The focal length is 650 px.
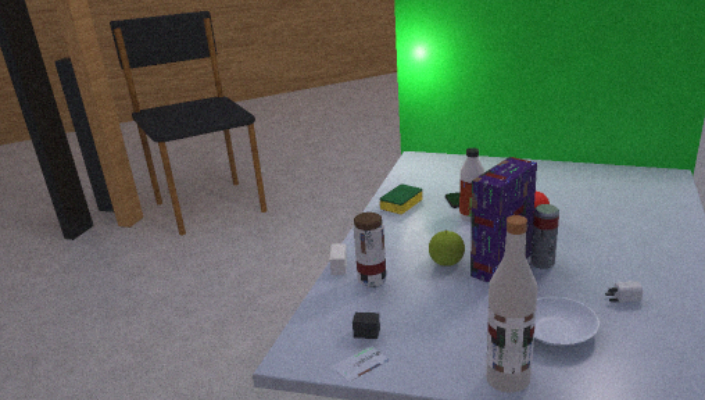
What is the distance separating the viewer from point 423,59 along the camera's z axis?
1.905m

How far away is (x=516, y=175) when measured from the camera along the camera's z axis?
127.5 cm

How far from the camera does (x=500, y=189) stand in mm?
1231

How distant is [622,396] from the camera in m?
0.999

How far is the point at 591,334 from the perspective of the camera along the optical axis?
111.8 cm

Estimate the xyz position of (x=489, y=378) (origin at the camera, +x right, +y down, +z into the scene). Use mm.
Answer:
(226, 297, 1053)

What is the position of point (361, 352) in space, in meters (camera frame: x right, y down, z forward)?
(0.016, 0.273, 1.166)

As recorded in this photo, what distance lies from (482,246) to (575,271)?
223mm

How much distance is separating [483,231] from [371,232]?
8.89 inches

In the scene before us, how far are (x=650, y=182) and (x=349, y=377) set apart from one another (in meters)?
1.089

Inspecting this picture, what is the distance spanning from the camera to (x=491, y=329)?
1007 millimetres

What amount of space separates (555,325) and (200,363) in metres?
1.362

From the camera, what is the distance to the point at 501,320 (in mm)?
981

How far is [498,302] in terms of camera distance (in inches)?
38.26

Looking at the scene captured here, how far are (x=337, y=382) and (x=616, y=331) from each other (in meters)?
0.522

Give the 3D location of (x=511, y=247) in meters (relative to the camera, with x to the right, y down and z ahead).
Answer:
(0.235, 0.070, 0.947)

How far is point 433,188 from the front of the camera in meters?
1.783

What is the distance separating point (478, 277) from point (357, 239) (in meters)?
0.268
